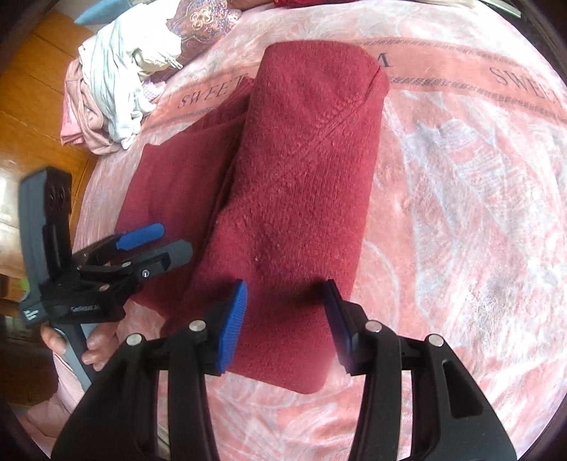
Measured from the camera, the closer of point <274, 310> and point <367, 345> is point <367, 345>.
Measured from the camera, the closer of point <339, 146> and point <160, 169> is point <339, 146>.
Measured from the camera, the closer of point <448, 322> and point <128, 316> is point <448, 322>.
